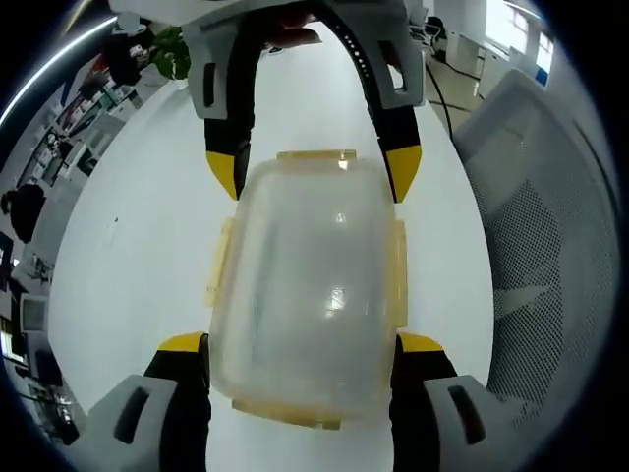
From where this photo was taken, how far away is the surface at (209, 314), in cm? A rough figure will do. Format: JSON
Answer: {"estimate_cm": 19}
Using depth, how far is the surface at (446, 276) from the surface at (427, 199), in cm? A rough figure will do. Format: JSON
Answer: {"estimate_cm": 9}
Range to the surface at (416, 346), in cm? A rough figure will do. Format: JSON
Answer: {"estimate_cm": 8}
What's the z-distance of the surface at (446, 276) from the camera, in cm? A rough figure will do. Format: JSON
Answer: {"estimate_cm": 16}
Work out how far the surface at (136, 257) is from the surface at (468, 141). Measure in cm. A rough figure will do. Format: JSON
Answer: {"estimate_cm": 53}
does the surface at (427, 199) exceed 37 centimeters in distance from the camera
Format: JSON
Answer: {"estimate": false}
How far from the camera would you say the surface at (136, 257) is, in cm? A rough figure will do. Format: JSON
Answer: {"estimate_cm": 24}
